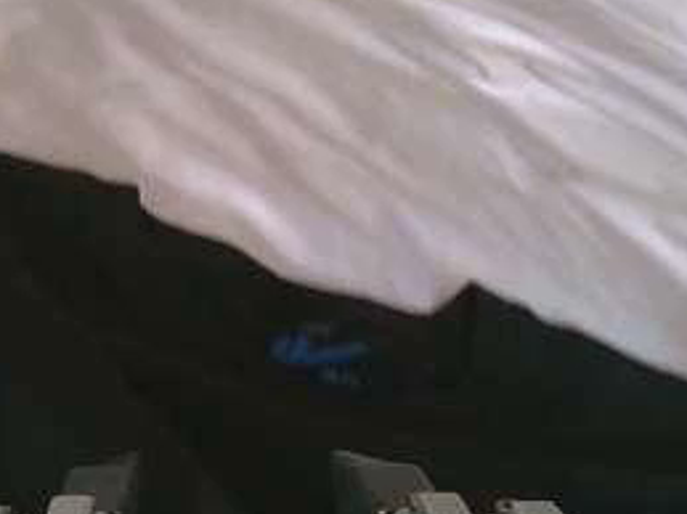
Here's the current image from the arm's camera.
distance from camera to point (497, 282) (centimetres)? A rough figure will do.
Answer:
49 cm.
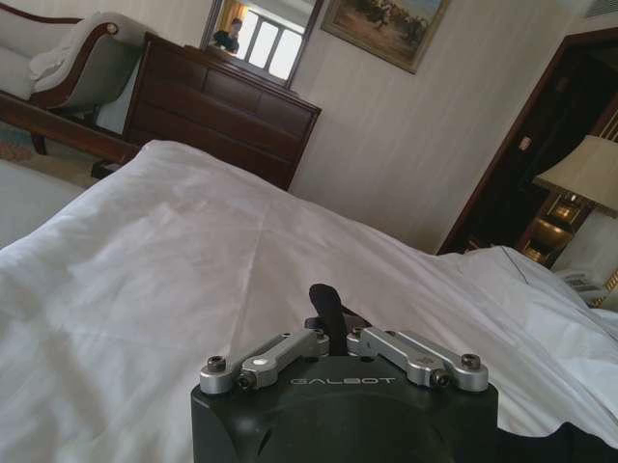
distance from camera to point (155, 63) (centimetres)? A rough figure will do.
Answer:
235 cm.
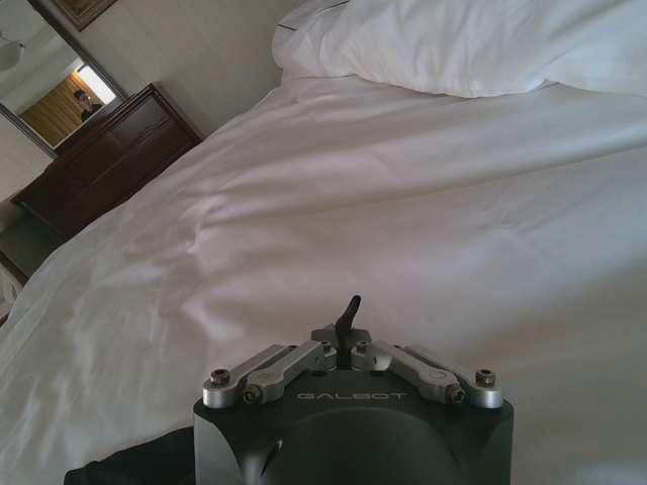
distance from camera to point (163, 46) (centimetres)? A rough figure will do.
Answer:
280 cm.
